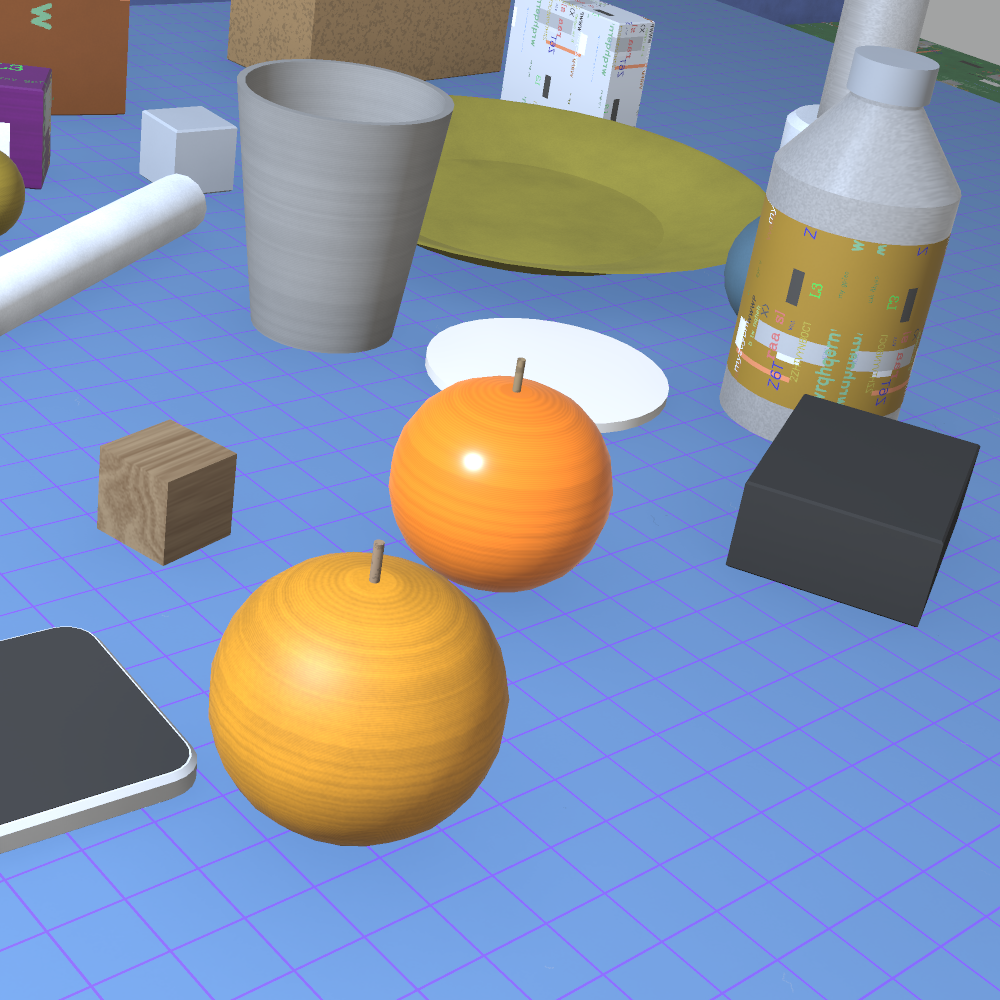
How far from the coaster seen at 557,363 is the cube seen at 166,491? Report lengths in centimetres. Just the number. 21.6
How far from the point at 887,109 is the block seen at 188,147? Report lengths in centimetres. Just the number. 32.5
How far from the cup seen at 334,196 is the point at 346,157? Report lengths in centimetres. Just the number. 1.6
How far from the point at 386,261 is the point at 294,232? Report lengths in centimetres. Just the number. 3.7
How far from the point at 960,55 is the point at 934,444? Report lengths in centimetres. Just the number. 524.5
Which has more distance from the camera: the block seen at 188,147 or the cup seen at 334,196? block
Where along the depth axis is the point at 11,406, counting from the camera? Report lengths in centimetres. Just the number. 57.8
